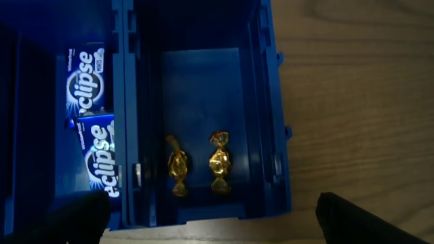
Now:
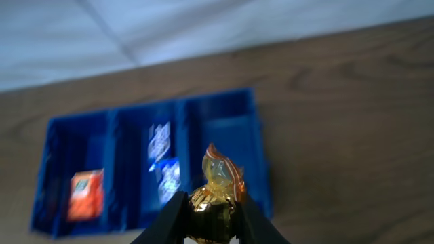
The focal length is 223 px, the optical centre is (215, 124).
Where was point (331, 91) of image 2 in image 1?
[360, 26]
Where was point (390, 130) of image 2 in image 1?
[427, 89]
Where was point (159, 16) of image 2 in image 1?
out of view
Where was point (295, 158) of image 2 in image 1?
[303, 119]
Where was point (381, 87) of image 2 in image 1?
[424, 28]
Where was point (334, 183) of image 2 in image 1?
[351, 157]
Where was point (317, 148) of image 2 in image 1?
[333, 107]
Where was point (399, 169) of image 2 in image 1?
[430, 142]
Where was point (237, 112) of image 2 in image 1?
[224, 40]
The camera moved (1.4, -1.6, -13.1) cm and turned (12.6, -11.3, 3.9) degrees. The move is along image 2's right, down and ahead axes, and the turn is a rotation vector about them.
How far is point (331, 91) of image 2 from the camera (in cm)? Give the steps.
Match in image 1: (360, 26)
Lens distortion: small
With the camera's turn undone = (360, 26) rotated by (-12.6, 11.3, -3.9) degrees = (410, 58)
Disparity in x = 410 - 331 = 79 px
Pixels from centre = 410 - 215 = 195 px
Depth = (focal length × move right - pixels from centre × move ahead) / disparity = (223 × 1.4 - 195 × (-13.1)) / 79 = (312.2 - (-2554.5)) / 79 = 2866.7 / 79 = 36.3 cm
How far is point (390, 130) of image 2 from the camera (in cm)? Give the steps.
Match in image 1: (427, 89)
Lens distortion: small
With the camera's turn undone = (427, 89) rotated by (-12.6, 11.3, -3.9) degrees = (523, 117)
Disparity in x = 523 - 390 = 133 px
Pixels from centre = 523 - 215 = 308 px
Depth = (focal length × move right - pixels from centre × move ahead) / disparity = (223 × 1.4 - 308 × (-13.1)) / 133 = (312.2 - (-4034.8)) / 133 = 4347 / 133 = 32.7 cm
